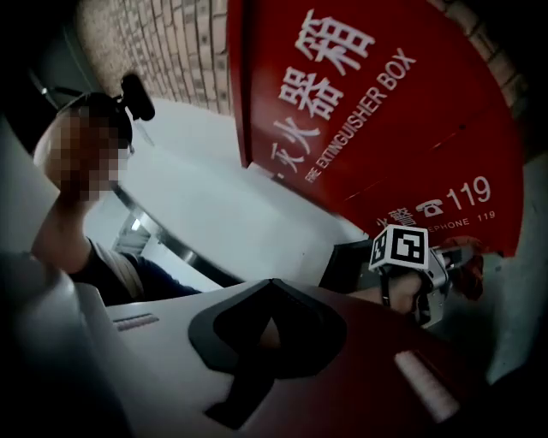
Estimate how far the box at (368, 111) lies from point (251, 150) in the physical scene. roughly 223 millimeters
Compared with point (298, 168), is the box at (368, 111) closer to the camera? yes
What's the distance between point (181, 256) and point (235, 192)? roughly 345 millimeters
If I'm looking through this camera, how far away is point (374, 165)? roughly 143 millimeters
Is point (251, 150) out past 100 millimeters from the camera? yes
